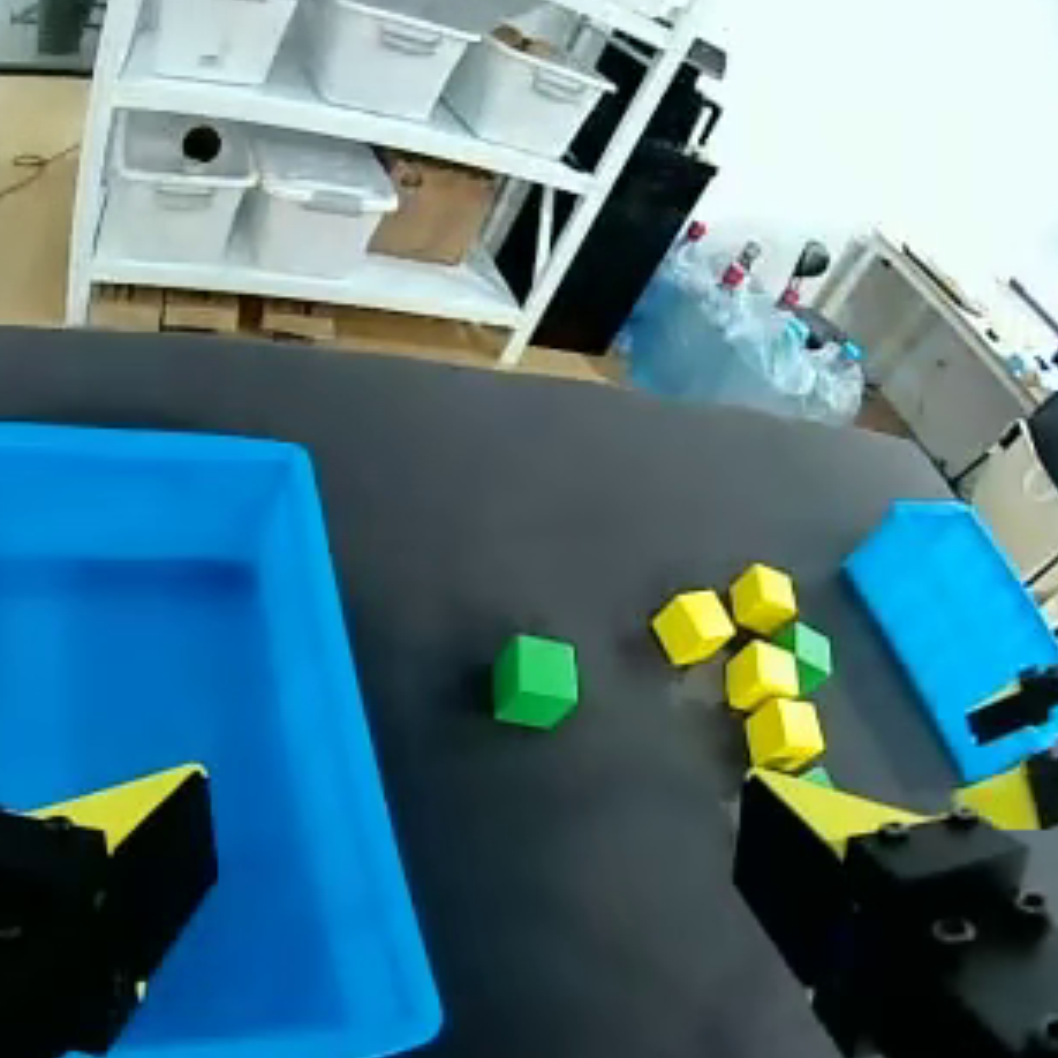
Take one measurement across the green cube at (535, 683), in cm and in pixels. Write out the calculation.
Real span ≈ 4.2 cm
Edge pixels: (535, 637), (535, 727)
Apparent span = 727 - 637 = 90 px
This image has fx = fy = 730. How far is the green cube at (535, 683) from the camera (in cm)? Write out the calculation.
Depth = focal length * real span / apparent span = 730 * 4.2 / 90 = 34.1 cm
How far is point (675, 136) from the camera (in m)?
1.677
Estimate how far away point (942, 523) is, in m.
0.555
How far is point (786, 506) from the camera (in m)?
0.571
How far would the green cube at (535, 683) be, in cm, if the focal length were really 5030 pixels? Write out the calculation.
Depth = focal length * real span / apparent span = 5030 * 4.2 / 90 = 234.7 cm
